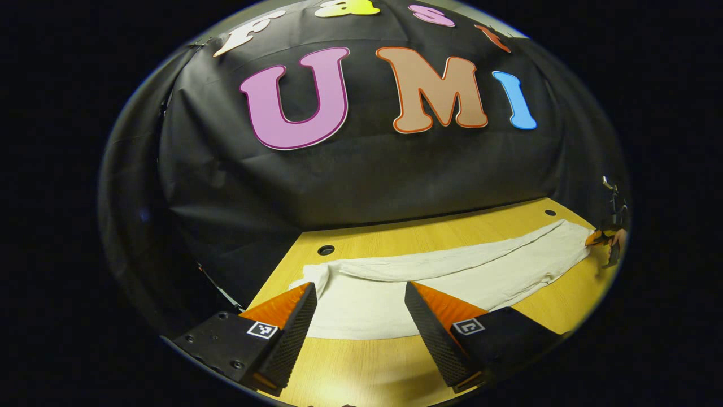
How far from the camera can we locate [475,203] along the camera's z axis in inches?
21.80

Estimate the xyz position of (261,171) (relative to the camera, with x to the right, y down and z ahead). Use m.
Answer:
(-0.284, -0.113, 0.454)

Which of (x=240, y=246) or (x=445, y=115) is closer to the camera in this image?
(x=445, y=115)

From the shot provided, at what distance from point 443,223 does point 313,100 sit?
0.566 metres

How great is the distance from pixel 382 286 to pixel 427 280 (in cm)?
9.3

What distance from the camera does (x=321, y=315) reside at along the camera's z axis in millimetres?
271

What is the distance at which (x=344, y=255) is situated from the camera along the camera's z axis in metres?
0.488

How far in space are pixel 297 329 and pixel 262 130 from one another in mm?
496

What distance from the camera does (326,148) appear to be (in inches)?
17.19

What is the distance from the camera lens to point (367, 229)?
1.984 ft

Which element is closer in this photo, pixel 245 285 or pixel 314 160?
pixel 314 160

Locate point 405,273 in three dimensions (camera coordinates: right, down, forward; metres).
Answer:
(0.093, 0.161, 0.348)

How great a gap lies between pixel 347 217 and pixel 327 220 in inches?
2.69

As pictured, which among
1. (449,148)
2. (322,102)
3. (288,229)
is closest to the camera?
(322,102)

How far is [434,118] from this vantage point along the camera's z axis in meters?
0.418

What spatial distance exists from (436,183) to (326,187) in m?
0.330

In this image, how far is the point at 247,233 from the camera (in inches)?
21.61

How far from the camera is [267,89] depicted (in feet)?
1.079

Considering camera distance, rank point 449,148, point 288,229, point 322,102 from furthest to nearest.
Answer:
point 288,229
point 449,148
point 322,102

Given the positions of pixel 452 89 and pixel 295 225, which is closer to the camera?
pixel 452 89

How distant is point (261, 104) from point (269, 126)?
77 millimetres

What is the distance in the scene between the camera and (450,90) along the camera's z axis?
1.226 ft

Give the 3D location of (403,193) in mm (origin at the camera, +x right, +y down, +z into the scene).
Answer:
(127, -45, 527)
